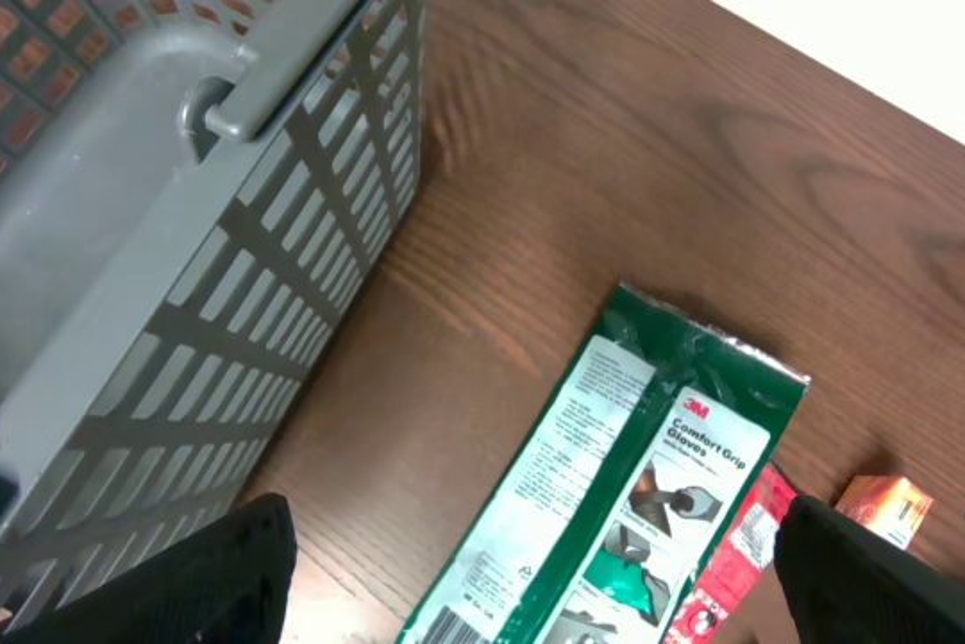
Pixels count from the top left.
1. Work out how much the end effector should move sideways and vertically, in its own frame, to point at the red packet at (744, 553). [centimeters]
Right by 13.3 cm; down by 21.3 cm
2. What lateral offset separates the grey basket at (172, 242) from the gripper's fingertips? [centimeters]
Left by 9.9 cm
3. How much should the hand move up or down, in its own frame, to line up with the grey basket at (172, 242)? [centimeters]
Up by 2.2 cm
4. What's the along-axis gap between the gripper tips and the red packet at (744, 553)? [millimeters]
187 mm
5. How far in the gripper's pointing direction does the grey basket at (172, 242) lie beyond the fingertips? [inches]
3.3 in
